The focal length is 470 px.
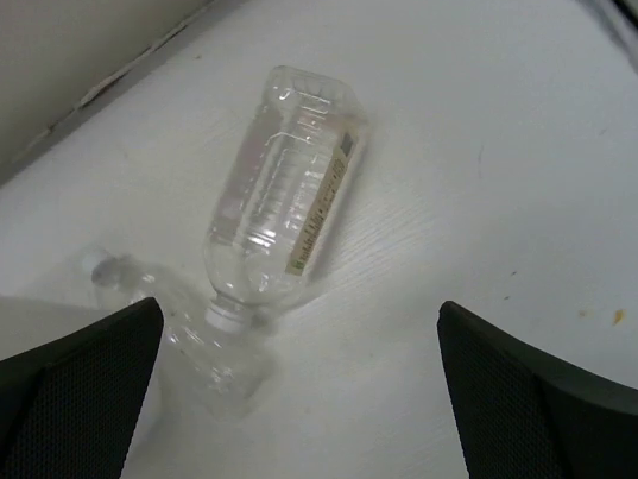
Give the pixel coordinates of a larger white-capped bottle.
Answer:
(284, 195)

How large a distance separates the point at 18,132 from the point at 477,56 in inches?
19.98

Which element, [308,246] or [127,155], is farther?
[127,155]

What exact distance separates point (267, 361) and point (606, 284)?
30.1 centimetres

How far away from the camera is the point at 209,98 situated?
1.627 ft

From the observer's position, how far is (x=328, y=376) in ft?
1.388

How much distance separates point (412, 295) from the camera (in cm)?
41.4

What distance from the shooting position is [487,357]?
4.14 inches

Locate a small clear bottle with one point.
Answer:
[194,338]

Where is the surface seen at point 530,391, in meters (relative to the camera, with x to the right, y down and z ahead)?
(0.039, 0.028, 0.084)

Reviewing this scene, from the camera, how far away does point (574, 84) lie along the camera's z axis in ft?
1.322

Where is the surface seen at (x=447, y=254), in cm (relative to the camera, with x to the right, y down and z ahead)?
(11.3, 1.4, 41.1)

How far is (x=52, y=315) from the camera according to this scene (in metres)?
0.387

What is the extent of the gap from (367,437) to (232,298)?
0.173 metres

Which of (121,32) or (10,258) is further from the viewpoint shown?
(10,258)

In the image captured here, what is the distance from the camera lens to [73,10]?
1.475 ft

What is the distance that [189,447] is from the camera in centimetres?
44.8

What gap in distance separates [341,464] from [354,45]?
39.5cm
